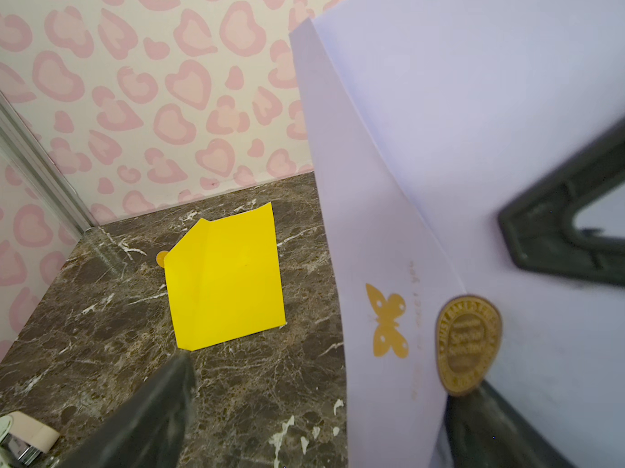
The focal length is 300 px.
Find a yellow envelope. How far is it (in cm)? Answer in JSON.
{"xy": [221, 265], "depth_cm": 43.9}
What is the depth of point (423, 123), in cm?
9.2
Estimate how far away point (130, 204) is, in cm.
60.4
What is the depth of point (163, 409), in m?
0.074
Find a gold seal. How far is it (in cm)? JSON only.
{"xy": [469, 319], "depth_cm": 8.2}
